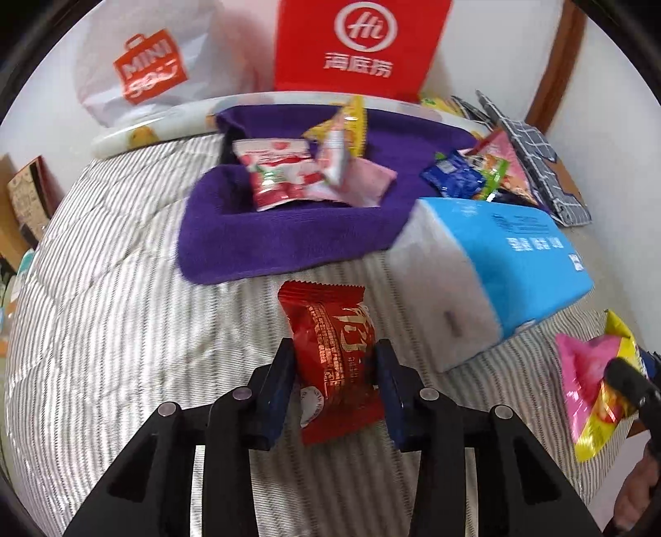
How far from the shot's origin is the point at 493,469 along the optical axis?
0.045 m

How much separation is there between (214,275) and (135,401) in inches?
3.43

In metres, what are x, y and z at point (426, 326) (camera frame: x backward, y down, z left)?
(-0.138, 0.026, -0.052)

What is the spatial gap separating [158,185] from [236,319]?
0.170 meters

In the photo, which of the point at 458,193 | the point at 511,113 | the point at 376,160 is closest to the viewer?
the point at 458,193

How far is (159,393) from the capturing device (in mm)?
98

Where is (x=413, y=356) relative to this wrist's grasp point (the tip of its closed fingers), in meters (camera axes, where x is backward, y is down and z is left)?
(-0.002, 0.007, -0.044)

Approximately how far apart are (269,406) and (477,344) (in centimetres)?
9.0

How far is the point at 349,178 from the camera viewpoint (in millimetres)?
171

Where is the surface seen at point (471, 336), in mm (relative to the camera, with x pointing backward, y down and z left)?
(-103, 25, -62)

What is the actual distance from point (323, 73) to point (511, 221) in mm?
314

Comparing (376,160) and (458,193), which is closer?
(458,193)

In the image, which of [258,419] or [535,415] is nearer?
[258,419]

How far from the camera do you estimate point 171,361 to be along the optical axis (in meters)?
0.109

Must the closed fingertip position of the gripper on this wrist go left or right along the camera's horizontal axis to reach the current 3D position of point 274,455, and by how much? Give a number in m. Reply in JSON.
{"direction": "left", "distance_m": 0.028}

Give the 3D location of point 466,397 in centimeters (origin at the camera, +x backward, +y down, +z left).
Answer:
(-12.1, 6.6, -7.5)

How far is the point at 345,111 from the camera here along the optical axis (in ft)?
0.645

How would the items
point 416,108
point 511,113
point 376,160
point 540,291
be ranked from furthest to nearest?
point 511,113, point 416,108, point 376,160, point 540,291

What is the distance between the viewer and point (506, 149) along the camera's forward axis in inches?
7.80

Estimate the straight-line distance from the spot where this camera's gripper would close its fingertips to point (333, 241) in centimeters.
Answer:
5.9

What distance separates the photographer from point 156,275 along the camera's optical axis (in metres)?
0.136

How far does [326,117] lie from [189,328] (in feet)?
0.878

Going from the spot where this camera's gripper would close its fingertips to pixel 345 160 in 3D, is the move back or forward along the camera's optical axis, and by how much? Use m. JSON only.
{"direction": "forward", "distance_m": 0.033}

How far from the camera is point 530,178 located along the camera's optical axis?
29.5 centimetres

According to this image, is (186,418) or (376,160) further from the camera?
(376,160)

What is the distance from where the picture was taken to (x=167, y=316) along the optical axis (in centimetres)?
12.3
